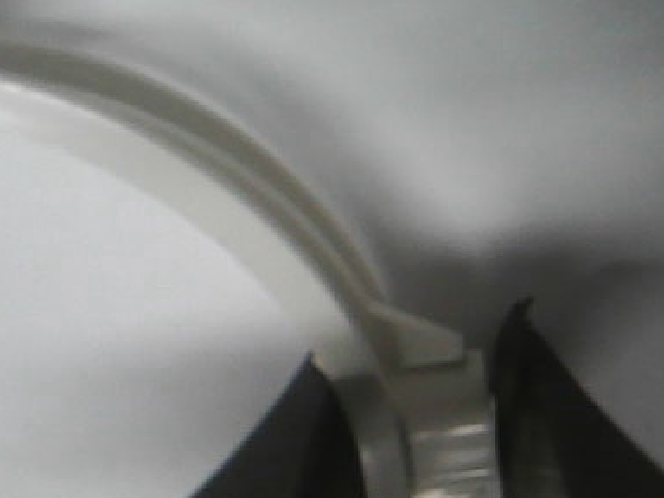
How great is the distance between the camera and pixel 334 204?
0.417ft

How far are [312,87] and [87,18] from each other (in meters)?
0.036

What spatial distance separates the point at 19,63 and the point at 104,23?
22 millimetres

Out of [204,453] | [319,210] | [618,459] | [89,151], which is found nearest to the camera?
[618,459]

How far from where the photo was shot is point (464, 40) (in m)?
0.115

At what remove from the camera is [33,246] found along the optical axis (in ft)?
0.470

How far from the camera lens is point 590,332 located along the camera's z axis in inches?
4.82

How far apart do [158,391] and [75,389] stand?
0.58 inches

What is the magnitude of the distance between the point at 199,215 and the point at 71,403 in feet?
0.204

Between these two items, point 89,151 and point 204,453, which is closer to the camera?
point 89,151

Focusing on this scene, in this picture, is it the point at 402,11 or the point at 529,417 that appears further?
the point at 402,11

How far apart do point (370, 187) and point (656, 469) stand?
5.9cm

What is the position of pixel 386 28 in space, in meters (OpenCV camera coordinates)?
(0.008, -0.031, 0.117)

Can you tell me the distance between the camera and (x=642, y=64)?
110 mm

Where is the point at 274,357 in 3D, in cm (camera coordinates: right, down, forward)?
(-0.9, 1.7, 13.7)

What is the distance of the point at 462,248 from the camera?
0.124 m

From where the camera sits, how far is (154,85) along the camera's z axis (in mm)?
125

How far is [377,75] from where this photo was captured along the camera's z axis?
12.0cm

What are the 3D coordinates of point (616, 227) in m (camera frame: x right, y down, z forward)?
(0.040, -0.003, 0.117)

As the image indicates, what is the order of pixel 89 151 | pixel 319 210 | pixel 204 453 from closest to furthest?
pixel 89 151, pixel 319 210, pixel 204 453

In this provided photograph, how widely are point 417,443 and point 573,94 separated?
0.167 feet

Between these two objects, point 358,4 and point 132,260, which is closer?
point 358,4

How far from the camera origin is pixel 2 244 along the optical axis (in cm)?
14.5
